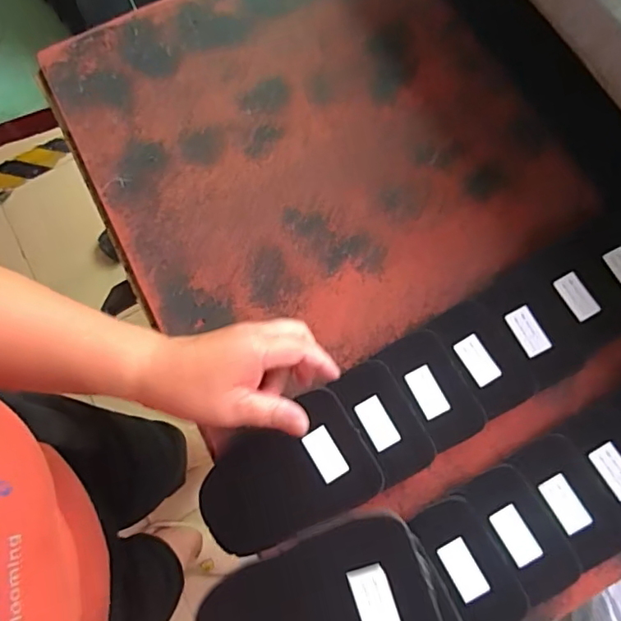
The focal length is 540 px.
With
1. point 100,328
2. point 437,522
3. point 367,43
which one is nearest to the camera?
point 100,328

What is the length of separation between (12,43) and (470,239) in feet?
2.036

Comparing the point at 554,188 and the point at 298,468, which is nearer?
the point at 298,468

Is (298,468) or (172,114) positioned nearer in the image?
(298,468)

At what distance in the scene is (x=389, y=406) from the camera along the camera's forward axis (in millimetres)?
450

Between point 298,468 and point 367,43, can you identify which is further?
point 367,43

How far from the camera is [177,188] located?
53.6 cm

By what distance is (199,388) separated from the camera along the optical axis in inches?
14.52

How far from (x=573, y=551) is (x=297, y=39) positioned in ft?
1.822

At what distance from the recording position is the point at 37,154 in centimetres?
150.5

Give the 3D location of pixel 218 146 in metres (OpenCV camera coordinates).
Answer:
(-0.095, -0.168, 0.549)

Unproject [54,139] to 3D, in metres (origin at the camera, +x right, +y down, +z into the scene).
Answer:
(-0.716, -0.479, 1.500)

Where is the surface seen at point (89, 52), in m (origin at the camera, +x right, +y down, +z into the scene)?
(-0.241, -0.280, 0.583)

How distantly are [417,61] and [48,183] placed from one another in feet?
4.090

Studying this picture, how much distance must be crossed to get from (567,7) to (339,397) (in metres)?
0.385

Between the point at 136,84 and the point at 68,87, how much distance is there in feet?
0.240

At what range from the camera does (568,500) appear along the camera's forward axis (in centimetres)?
42.2

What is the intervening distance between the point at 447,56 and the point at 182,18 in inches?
11.54

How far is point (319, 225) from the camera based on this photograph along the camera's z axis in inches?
20.41

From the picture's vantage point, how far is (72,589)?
294 millimetres

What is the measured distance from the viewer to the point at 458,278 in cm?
49.6

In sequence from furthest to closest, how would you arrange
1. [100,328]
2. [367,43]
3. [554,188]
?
[367,43] > [554,188] > [100,328]

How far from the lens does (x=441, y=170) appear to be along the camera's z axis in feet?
1.746
